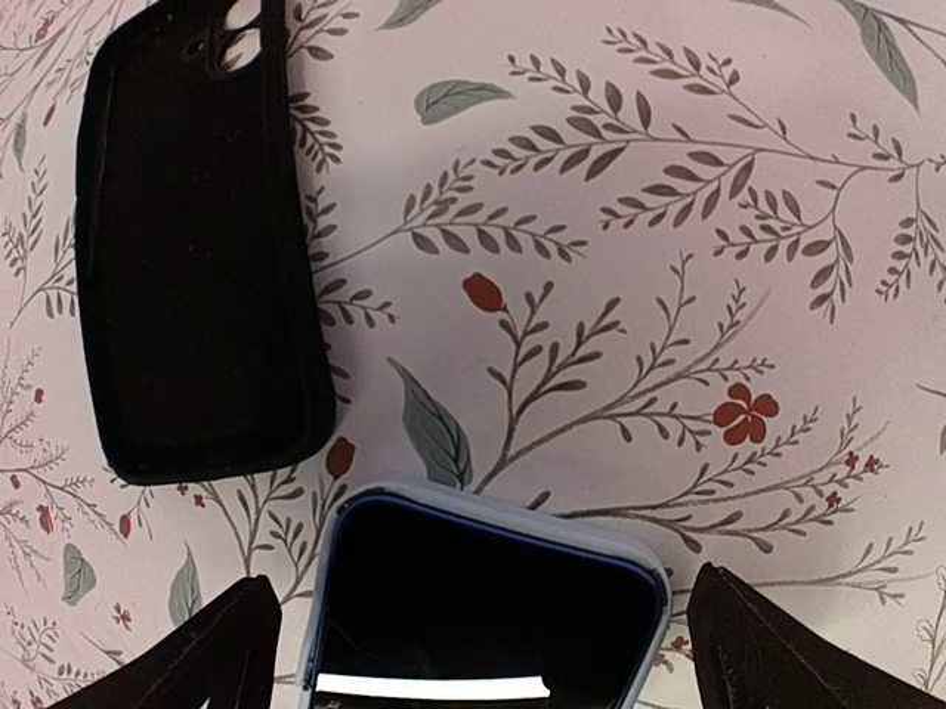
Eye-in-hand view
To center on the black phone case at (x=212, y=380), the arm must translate left.
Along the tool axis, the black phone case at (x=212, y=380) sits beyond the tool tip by 3.9 centimetres.
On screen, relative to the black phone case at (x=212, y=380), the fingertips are lower.
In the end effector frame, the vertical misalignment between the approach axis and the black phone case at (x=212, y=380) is 3.2 centimetres up.
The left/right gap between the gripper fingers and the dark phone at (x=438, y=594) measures 1.0 centimetres left.
